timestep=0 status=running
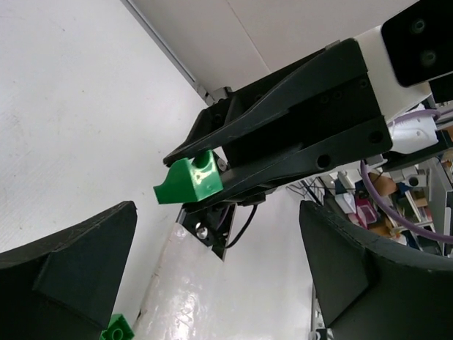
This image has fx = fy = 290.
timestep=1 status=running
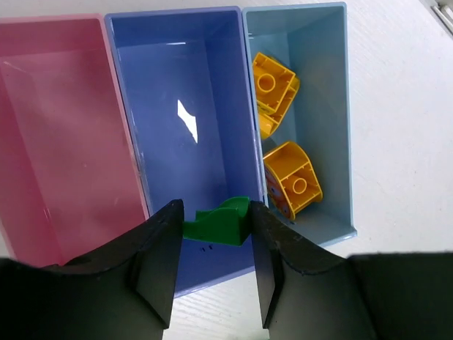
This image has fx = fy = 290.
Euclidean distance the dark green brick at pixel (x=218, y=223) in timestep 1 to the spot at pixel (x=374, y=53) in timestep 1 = 0.256 m
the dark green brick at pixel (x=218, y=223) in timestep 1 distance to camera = 0.136 m
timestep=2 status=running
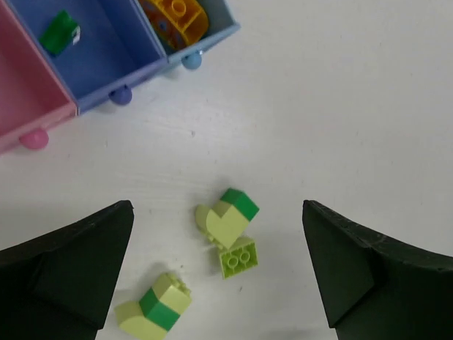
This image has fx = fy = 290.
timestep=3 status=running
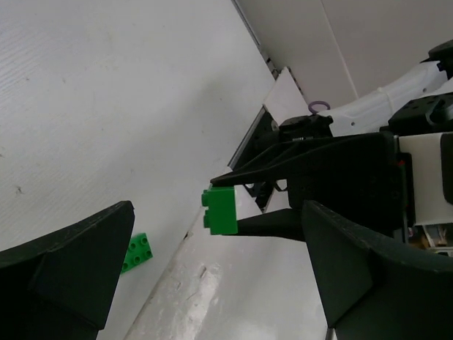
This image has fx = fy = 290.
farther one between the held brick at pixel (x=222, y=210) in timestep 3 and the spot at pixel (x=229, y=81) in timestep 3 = the spot at pixel (x=229, y=81) in timestep 3
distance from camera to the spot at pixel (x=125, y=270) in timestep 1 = 0.069 m
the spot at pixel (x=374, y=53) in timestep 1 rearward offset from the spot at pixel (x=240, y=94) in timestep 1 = 0.103 m
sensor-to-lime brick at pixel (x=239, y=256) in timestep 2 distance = 0.324 m
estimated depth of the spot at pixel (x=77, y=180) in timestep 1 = 0.214 m
